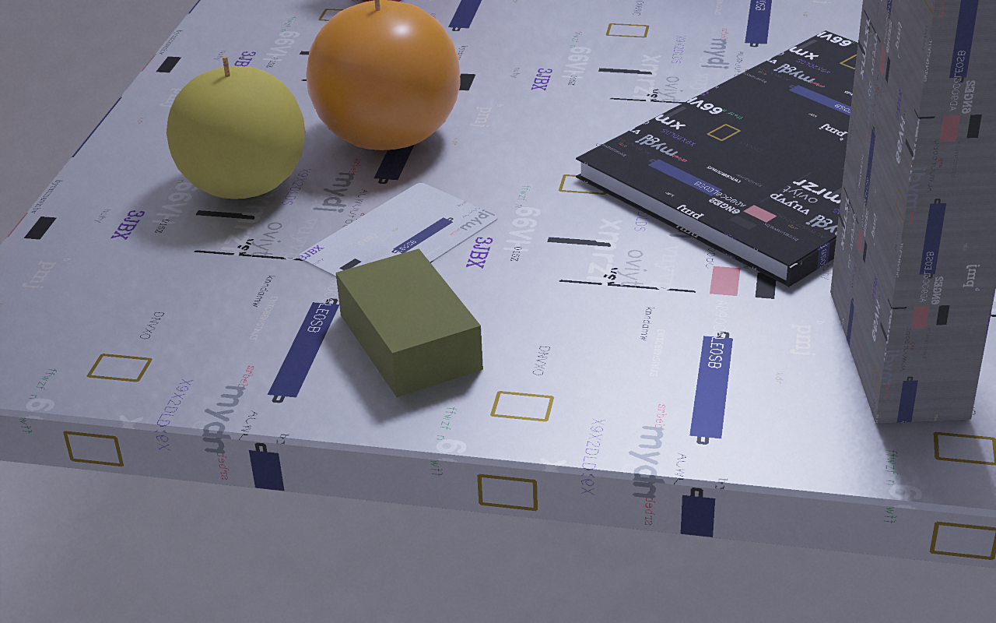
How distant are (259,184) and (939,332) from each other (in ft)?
1.105

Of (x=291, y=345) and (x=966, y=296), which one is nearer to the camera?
(x=966, y=296)

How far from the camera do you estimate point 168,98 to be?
87.1 centimetres

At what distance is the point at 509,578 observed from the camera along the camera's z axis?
1576 millimetres

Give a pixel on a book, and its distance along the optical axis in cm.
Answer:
(747,160), 77.1 cm

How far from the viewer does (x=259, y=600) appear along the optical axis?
5.127ft

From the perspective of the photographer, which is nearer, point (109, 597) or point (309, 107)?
point (309, 107)

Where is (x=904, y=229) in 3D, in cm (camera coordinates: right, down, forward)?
(14.9, -3.0, 56.7)

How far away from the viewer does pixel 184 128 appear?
0.745m

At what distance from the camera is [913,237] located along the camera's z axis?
56.9cm

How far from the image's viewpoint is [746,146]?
2.568 feet

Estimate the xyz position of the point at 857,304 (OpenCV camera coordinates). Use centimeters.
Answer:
(15.0, -0.3, 64.5)

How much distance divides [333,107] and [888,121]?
0.305 meters

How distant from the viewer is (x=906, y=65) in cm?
55.3

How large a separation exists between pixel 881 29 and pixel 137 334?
0.344 meters

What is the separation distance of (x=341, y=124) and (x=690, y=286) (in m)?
0.203

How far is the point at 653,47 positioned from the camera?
90.1 centimetres

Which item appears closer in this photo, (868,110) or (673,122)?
(868,110)
